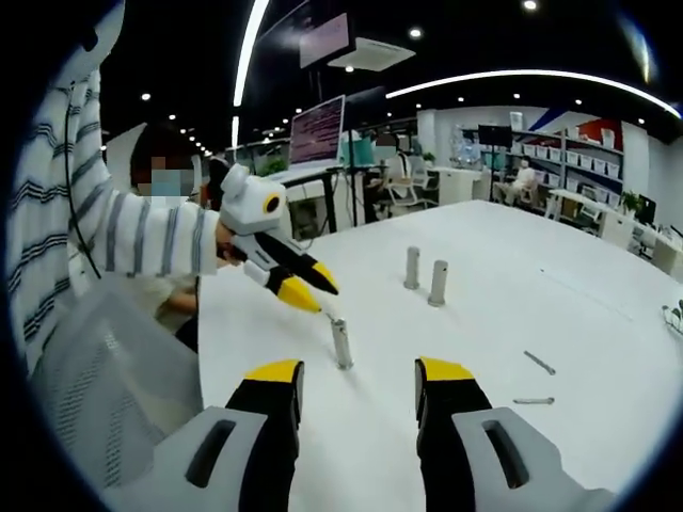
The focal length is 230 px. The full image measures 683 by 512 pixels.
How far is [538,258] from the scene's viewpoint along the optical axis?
0.402 metres

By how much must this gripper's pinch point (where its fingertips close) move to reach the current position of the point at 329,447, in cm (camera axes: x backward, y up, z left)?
(-1.6, -9.4, 2.3)

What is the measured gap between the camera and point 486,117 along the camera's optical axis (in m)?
3.889

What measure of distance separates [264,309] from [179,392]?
0.186 metres

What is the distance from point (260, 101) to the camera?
3598mm

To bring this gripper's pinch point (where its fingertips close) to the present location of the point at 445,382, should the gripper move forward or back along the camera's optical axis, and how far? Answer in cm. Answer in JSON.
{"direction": "back", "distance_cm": 4.4}

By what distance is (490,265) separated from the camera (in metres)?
0.397

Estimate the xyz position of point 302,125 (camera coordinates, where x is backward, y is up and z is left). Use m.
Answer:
(-0.773, 0.546, 0.199)

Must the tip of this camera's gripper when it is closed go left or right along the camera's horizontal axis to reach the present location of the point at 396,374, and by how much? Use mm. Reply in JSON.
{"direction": "right", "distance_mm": 42}

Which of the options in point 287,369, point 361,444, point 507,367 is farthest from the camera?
point 507,367

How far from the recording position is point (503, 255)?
0.430 m

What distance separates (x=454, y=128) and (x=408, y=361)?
6200 millimetres

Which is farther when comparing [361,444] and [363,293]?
[363,293]

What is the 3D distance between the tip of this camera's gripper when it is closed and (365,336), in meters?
0.146

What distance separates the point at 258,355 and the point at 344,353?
0.365ft

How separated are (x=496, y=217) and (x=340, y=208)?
1.567 metres

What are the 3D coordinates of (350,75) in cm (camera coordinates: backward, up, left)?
(-334.1, 367.7, 3.3)

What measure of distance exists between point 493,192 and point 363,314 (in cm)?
435.2

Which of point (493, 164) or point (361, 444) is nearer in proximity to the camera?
point (361, 444)

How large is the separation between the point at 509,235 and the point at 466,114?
5.692 metres

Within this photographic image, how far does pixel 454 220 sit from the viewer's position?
0.677 meters

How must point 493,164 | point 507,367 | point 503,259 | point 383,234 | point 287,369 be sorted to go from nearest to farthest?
point 287,369 → point 507,367 → point 503,259 → point 383,234 → point 493,164

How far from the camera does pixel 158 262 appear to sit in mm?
224

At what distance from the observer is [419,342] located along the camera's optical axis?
9.75 inches

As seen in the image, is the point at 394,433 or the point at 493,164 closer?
the point at 394,433

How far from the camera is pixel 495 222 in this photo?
0.655 m

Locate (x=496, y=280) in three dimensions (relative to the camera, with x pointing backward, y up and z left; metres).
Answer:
(-0.347, -0.033, -0.260)
